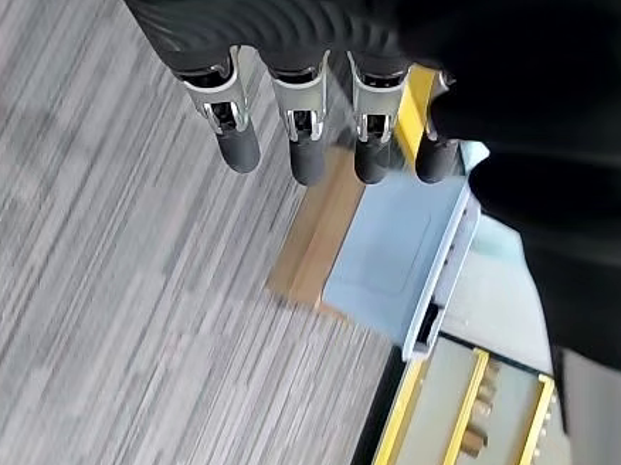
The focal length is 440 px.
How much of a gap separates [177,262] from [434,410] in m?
1.773

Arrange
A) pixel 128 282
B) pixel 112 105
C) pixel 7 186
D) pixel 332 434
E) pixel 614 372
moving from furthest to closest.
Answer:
pixel 332 434 → pixel 128 282 → pixel 112 105 → pixel 7 186 → pixel 614 372

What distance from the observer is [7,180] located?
595 millimetres

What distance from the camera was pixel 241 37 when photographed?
0.305 feet

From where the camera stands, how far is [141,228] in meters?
0.780

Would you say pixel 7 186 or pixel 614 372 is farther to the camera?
pixel 7 186

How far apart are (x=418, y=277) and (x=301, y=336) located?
0.520m

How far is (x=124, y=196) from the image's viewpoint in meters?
0.737

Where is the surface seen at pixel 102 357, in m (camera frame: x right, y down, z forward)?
(-0.363, 0.222, 0.787)

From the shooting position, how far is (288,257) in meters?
1.139

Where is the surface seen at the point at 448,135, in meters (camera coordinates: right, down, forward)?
(0.022, -0.016, 0.072)

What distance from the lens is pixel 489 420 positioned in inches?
81.45

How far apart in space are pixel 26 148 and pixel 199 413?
71.2 cm

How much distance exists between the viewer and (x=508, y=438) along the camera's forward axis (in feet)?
6.620

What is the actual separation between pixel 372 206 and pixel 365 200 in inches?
0.99

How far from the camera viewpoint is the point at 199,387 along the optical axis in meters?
1.026

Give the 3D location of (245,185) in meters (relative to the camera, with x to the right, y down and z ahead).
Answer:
(-0.137, -0.101, 0.966)

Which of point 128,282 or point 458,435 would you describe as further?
point 458,435

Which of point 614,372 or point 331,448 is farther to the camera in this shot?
point 331,448

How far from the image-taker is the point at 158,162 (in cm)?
77.1

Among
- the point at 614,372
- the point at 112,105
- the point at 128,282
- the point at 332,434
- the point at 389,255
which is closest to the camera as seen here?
the point at 614,372

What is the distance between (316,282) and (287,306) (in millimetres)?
200

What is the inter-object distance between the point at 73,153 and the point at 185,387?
22.27 inches
